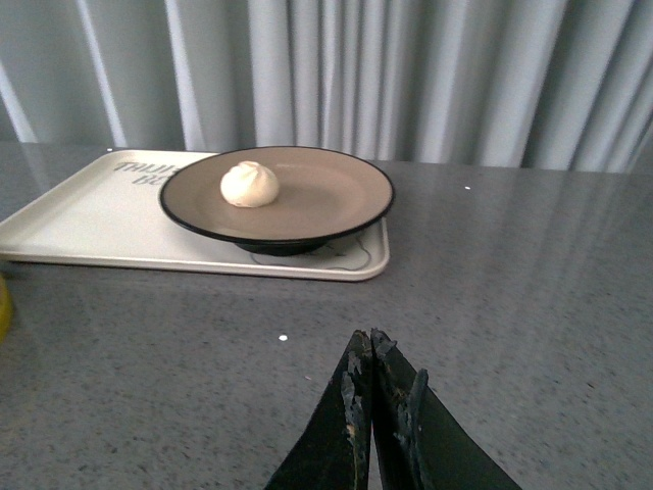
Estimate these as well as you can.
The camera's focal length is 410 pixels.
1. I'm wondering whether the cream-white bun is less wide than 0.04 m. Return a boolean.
False
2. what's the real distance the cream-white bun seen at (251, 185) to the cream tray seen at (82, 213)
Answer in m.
Around 0.209 m.
